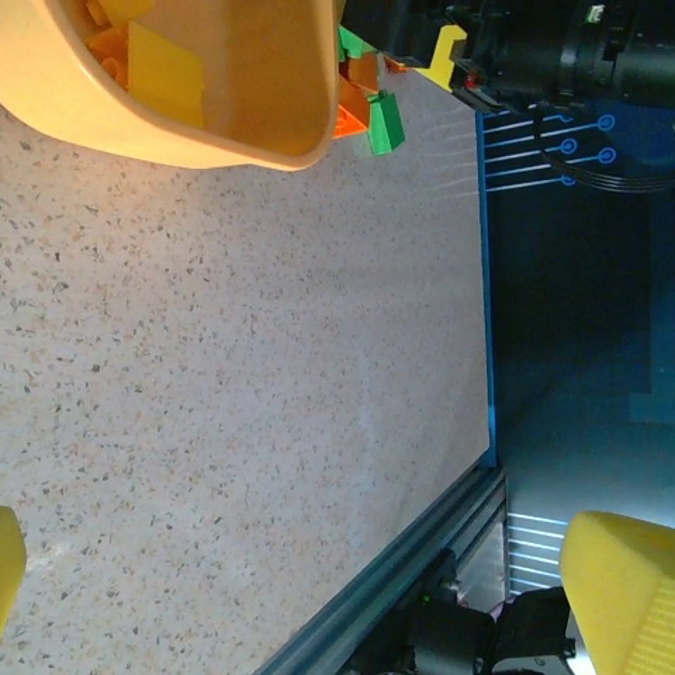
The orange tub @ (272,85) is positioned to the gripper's left.
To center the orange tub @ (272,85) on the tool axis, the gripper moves 1.1cm left and 6.1cm up.
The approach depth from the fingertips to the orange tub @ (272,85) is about 23.0cm.
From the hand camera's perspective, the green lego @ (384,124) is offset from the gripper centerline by 2.8cm up.
